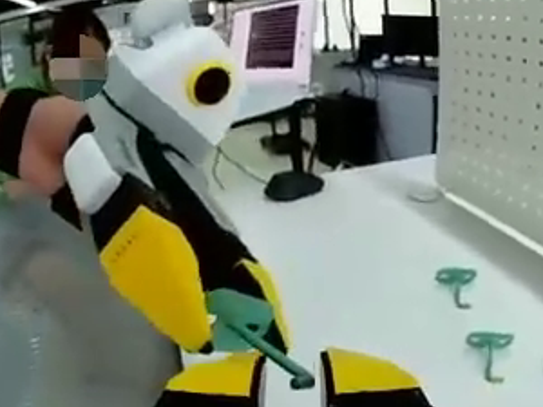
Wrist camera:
Between the green hook at 241,321 and the white table at 395,254, what's the distance? Use inches.

13.7

Would you say the point at 252,225 lies more than 10 inches from where the camera is?

yes

I want to know how far the white table at 395,254 is from the camera. Use inches.

17.5

Taking depth into account, what's the distance between the point at 542,366 and the point at 87,116? Use inches.

14.9

Could you estimate how far the green hook at 241,321 is from the camera? Use inches.

5.4

Which of the point at 446,223 and the point at 366,47 is at the front, depth-wise?

point at 446,223

how much further is the point at 449,225 than the point at 542,366 from the cam
Use inches.

9.6

